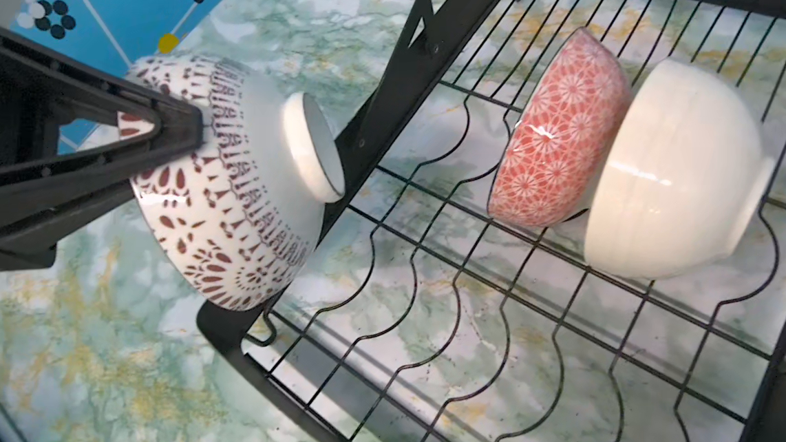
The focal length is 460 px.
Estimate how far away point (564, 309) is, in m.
0.298
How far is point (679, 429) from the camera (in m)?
0.259
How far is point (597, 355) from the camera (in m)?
0.283
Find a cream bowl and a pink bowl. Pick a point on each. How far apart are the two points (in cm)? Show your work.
Cream bowl: pixel (689, 164), depth ≈ 21.4 cm
Pink bowl: pixel (574, 112), depth ≈ 23.7 cm
Gap in the image plane ≈ 5.3 cm
Depth gap = 23.7 − 21.4 = 2.3 cm
Total distance = √(gap in the image plane² + depth gap²) = √(5.3² + 2.3²) = 5.8 cm
